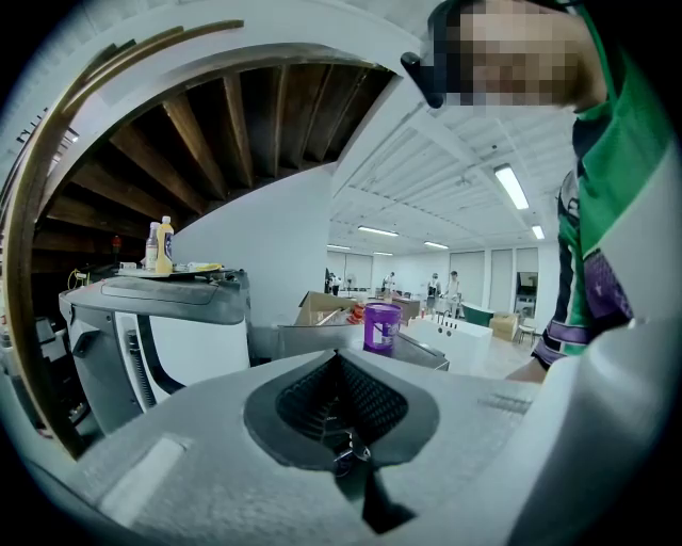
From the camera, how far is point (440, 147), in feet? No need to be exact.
The camera sees point (440, 147) at a depth of 5 ft.
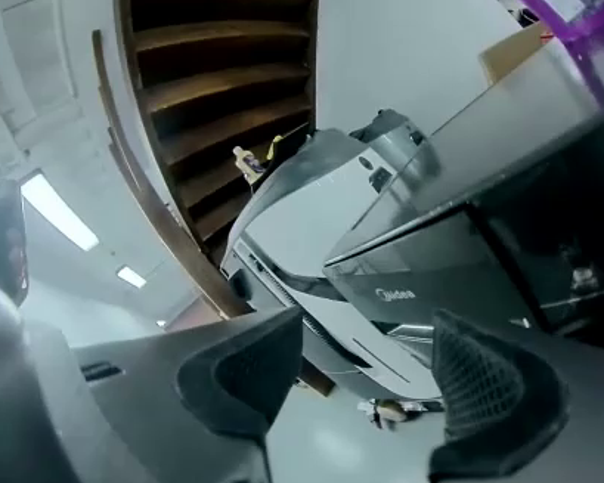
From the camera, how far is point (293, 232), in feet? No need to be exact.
The camera sees point (293, 232) at a depth of 2 ft.
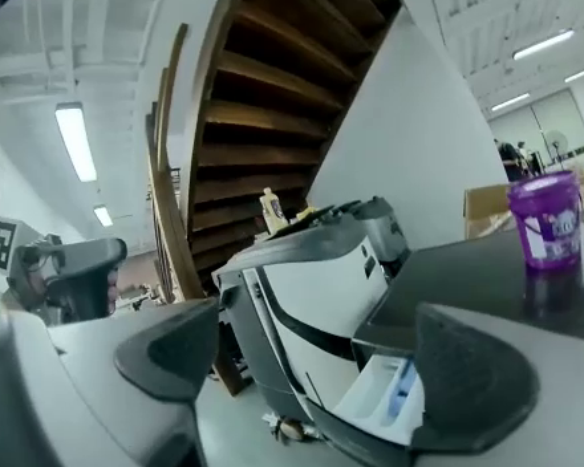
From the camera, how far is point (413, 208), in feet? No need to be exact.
The camera sees point (413, 208) at a depth of 5 ft.
